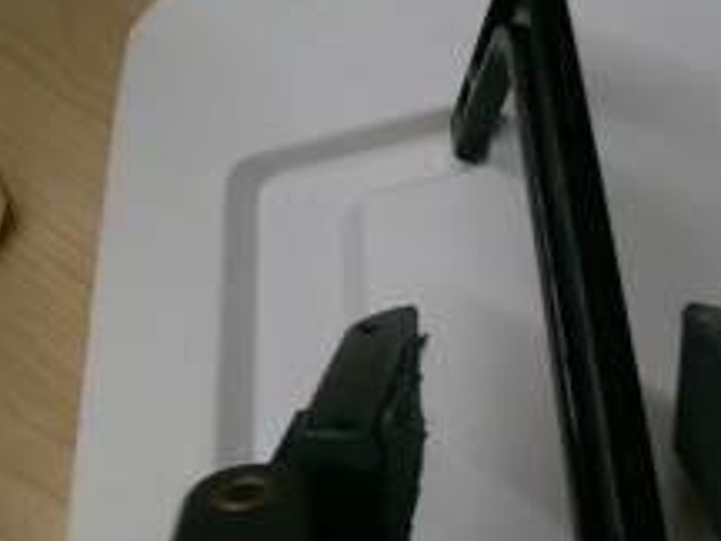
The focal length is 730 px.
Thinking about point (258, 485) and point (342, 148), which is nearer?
point (258, 485)

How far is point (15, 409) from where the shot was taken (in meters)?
0.201

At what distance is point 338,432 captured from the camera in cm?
7.1

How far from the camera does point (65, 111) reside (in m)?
0.239

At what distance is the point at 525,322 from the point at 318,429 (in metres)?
0.067

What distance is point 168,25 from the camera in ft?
0.639

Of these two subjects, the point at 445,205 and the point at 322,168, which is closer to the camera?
the point at 445,205

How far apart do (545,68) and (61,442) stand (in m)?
0.158

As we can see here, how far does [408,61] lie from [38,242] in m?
0.121

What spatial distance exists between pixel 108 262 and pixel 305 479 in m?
0.116

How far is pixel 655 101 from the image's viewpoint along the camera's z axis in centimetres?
13.6

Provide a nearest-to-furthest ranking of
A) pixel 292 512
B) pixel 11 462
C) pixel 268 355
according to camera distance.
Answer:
pixel 292 512 < pixel 268 355 < pixel 11 462

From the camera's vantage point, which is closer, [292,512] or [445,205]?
[292,512]

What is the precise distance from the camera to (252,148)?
170mm

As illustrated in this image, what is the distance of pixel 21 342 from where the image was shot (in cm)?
20.9

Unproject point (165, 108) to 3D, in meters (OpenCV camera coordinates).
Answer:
(-0.045, -0.038, 0.184)

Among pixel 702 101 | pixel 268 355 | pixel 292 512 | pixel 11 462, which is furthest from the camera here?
pixel 11 462

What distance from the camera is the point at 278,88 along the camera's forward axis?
0.173m

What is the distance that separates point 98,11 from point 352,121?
0.426 feet

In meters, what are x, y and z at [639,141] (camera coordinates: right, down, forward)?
(0.054, -0.025, 0.134)

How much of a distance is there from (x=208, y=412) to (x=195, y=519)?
0.275 ft

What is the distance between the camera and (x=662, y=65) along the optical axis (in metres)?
0.138

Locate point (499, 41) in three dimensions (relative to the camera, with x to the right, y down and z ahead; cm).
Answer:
(1.8, -3.0, 9.4)
